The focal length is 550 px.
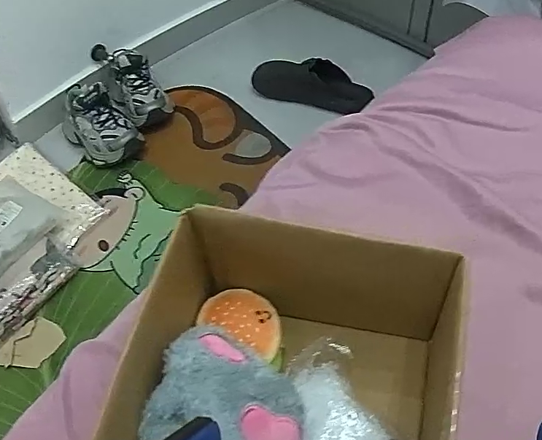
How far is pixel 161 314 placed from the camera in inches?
10.74

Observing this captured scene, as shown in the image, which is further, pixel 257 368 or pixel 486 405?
pixel 486 405

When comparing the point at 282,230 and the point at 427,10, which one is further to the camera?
the point at 427,10

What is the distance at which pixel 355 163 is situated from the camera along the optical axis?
429 millimetres

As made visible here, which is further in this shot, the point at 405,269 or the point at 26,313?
the point at 26,313

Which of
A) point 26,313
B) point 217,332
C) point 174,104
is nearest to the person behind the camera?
point 217,332

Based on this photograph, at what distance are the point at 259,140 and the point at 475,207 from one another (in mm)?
793

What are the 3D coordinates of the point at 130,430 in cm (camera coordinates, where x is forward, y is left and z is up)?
(24.3, 7.1, -9.8)

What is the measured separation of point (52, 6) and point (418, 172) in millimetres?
1028

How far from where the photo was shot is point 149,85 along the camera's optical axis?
1173 mm

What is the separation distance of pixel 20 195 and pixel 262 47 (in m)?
0.724

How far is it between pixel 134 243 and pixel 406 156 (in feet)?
2.174

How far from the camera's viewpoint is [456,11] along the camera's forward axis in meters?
1.215

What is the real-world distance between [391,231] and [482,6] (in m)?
0.562

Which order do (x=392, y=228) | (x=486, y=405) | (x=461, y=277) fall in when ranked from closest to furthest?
(x=461, y=277)
(x=486, y=405)
(x=392, y=228)

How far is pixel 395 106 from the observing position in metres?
0.471

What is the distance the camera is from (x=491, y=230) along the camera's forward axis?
1.224ft

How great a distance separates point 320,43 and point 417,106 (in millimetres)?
1004

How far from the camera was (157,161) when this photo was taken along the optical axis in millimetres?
1120

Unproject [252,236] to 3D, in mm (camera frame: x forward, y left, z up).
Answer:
(291, 10, -8)

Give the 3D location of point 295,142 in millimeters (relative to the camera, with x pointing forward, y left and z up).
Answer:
(1131, -47, 161)

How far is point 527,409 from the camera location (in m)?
0.287

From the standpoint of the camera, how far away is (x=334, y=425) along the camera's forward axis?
261mm
